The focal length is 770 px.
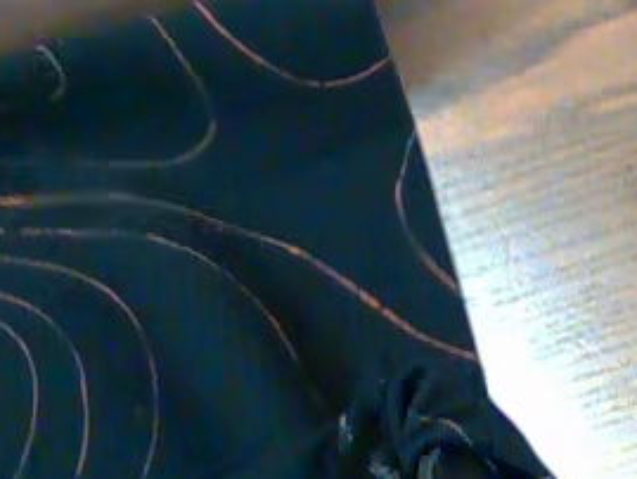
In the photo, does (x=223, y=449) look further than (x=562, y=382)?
No

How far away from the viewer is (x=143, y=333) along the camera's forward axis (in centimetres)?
18.7

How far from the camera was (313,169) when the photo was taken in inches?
6.91

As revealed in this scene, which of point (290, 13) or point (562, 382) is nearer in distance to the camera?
point (290, 13)

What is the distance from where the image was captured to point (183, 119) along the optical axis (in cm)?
17.6

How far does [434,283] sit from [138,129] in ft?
0.25

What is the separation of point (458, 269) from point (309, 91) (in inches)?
2.52

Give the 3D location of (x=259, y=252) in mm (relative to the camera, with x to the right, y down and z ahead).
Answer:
(-13, 3, 180)

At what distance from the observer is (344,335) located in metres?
0.18

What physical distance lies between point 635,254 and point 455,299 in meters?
0.06

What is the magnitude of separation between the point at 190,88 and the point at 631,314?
13.3 centimetres

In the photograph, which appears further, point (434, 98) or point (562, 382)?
point (562, 382)

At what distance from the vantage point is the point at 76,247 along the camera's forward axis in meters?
0.18

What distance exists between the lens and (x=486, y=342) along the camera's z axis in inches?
8.38

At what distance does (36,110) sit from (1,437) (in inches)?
3.07

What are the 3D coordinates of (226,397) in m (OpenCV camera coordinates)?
(-0.021, 0.037, 0.186)

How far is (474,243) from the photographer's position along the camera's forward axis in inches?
7.85

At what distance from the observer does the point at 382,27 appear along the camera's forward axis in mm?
174

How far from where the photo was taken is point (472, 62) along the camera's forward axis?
179mm

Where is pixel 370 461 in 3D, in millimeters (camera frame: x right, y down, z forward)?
(6, 24, 83)

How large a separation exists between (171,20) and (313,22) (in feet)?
0.10
